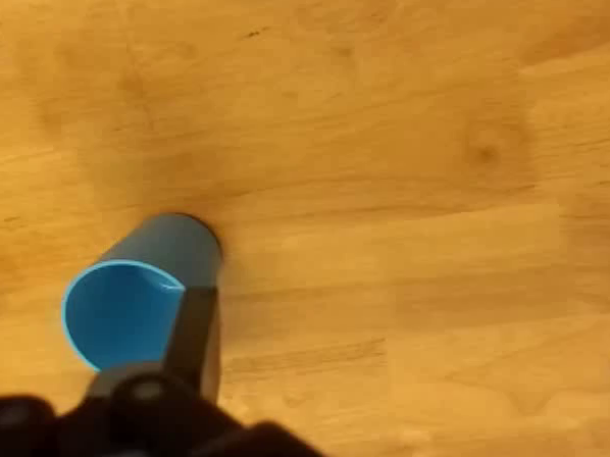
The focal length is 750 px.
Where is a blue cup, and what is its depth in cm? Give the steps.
Pixel: (164, 262)
Edges: (80, 357), (208, 228)
Apparent size = sqrt((208 - 80)^2 + (357 - 228)^2) = 182 px
Actual size ≈ 10.1 cm
Distance = focal length * actual size / apparent size = 750 * 10.1 / 182 = 41.6 cm
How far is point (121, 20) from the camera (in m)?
0.401
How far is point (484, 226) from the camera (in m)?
0.423
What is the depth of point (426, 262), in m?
0.438
